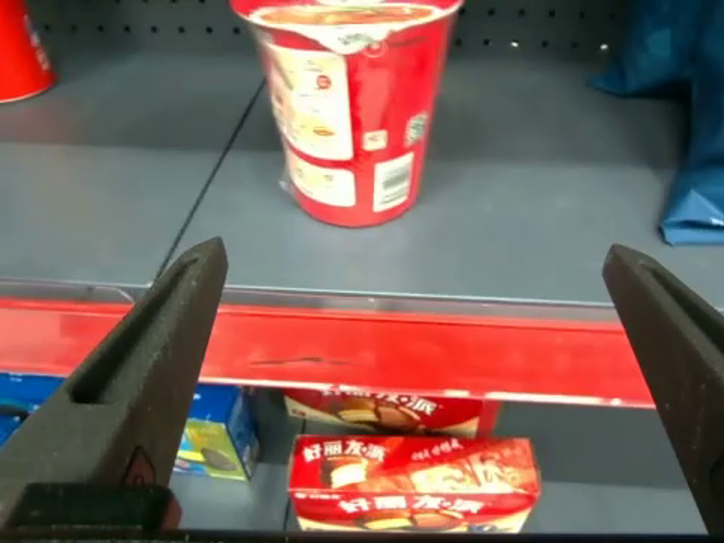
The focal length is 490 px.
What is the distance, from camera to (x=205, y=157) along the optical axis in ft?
1.029

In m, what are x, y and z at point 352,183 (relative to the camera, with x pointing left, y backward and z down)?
(0.004, -0.231, -0.041)

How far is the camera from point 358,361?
21.8 cm

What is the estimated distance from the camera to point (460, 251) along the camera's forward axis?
9.22 inches

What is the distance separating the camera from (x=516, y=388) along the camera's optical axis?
0.212 metres

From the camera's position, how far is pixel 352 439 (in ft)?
1.498

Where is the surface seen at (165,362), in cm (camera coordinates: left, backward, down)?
(3.5, -9.0, 1.7)

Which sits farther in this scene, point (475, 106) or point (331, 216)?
point (475, 106)

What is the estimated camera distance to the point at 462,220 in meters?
0.250

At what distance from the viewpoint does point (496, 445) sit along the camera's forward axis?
442mm

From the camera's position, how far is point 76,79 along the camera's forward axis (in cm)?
40.9

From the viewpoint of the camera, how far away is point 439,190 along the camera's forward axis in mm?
271

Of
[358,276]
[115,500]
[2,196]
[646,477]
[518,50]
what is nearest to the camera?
[115,500]

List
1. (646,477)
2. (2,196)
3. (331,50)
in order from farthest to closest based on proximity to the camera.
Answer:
1. (646,477)
2. (2,196)
3. (331,50)

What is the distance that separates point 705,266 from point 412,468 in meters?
0.303

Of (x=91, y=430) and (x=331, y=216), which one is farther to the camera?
(x=331, y=216)

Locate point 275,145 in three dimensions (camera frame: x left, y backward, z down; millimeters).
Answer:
(55, -318, -81)

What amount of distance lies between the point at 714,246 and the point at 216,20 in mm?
413

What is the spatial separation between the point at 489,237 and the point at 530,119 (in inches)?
4.93

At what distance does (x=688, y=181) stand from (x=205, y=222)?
249mm

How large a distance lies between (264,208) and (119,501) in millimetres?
219

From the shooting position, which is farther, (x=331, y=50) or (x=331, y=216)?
(x=331, y=216)
